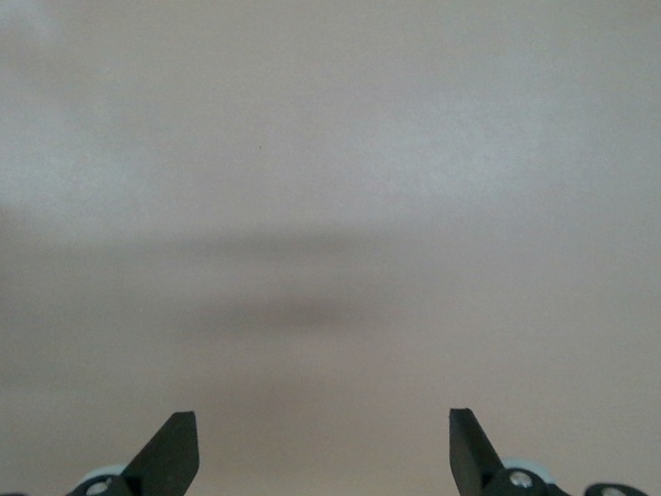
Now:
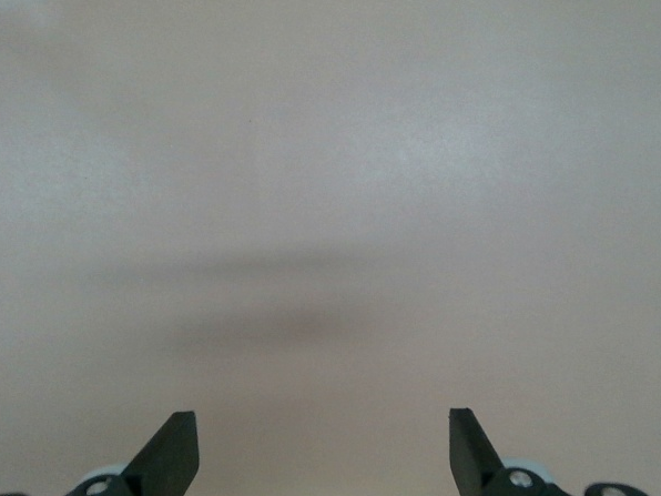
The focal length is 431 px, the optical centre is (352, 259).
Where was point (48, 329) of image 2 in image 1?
[41, 357]
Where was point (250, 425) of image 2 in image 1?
[248, 468]
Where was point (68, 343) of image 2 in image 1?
[61, 373]
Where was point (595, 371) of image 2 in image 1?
[625, 431]
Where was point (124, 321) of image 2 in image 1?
[120, 353]
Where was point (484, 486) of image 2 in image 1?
on the gripper
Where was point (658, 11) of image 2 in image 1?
out of view
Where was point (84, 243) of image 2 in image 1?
[81, 270]
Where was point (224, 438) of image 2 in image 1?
[221, 480]
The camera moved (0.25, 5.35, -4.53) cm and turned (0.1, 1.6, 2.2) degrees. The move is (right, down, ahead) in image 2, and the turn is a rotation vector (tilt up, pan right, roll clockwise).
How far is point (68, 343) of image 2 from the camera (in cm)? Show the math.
Match in image 1: (61, 373)
Lens distortion: small
Without the rotation = (61, 373) rotated by (-0.1, -1.6, -2.2) degrees = (48, 388)
Shift in y = 388 - 343 = 45 px
Pixels from centre = 388 - 259 = 129 px
Depth = (focal length * move down - pixels from centre * move ahead) / shift = (431 * 5.35 - 129 * (-4.53)) / 45 = (2305.85 - (-584.37)) / 45 = 2890.22 / 45 = 64.2 cm
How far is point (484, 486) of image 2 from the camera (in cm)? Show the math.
Match in image 1: it moves with the camera, so can't triangulate
Depth ~ 11.3 cm
